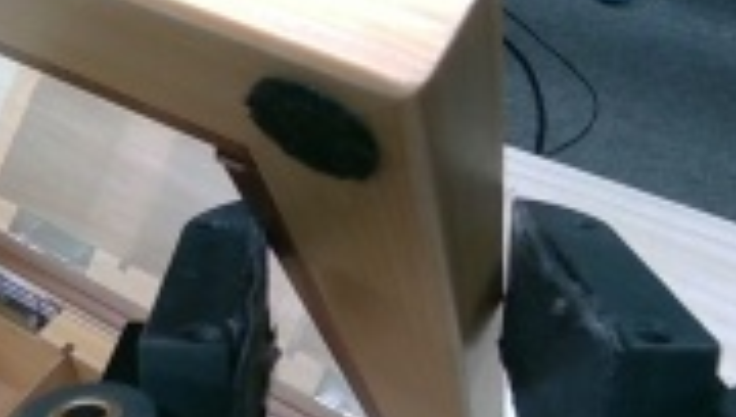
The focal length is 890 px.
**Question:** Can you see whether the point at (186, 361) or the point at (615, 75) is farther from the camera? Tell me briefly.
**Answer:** The point at (615, 75) lies farther out.

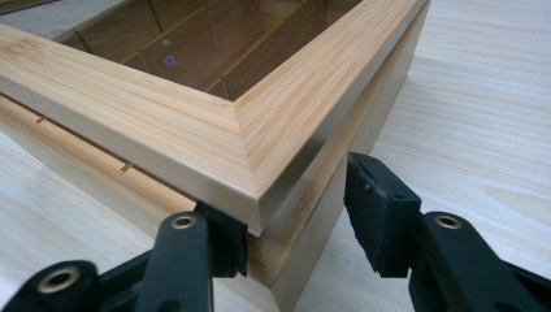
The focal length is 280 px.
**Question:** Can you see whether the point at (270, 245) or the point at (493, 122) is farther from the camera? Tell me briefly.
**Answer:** The point at (493, 122) lies farther out.

